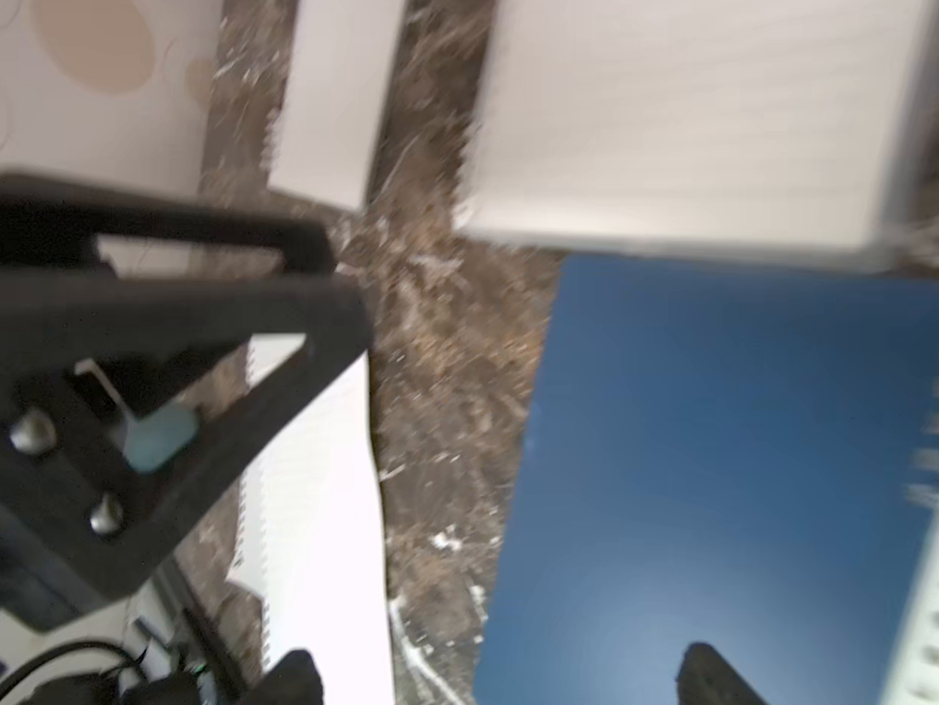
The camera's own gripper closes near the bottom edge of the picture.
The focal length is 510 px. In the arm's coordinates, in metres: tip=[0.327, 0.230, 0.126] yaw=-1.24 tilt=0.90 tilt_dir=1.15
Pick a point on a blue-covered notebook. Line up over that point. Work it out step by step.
Blue-covered notebook: at (883, 484)
Spot straight below the gripper: (718, 569)
Gap right in the picture ~ 0.049 m
Gap up in the picture ~ 0.031 m
Picture right, in the arm's axes = (cos(yaw), sin(yaw)) = (cos(-1.24), sin(-1.24)) = (0.325, -0.946)
Picture up, in the arm's axes = (-sin(yaw), cos(yaw)) = (0.946, 0.325)
Move = gap right * picture right + gap up * picture up = 0.049 * (0.325, -0.946) + 0.031 * (0.946, 0.325) = (0.045, -0.036) m
Target = tip + move = (0.327, 0.230) + (0.045, -0.036) = (0.372, 0.194) m
Length of the move = sqrt(0.045**2 + (-0.036)**2) = 0.058 m
Lined up to begin with (within 0.02 m)? 0.058 >= 0.02, so no
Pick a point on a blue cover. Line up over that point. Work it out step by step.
Blue cover: at (712, 515)
Spot straight below the gripper: (718, 569)
Gap right in the picture ~ -0.001 m
Gap up in the picture ~ 0.017 m
Picture right, in the arm's axes = (cos(yaw), sin(yaw)) = (cos(-1.24), sin(-1.24)) = (0.325, -0.946)
Picture up, in the arm's axes = (-sin(yaw), cos(yaw)) = (0.946, 0.325)
Move = gap right * picture right + gap up * picture up = -0.001 * (0.325, -0.946) + 0.017 * (0.946, 0.325) = (0.016, 0.006) m
Target = tip + move = (0.327, 0.230) + (0.016, 0.006) = (0.343, 0.236) m
Length of the move = sqrt(0.016**2 + 0.006**2) = 0.017 m
Lined up to begin with (within 0.02 m)? 0.017 < 0.02, so yes
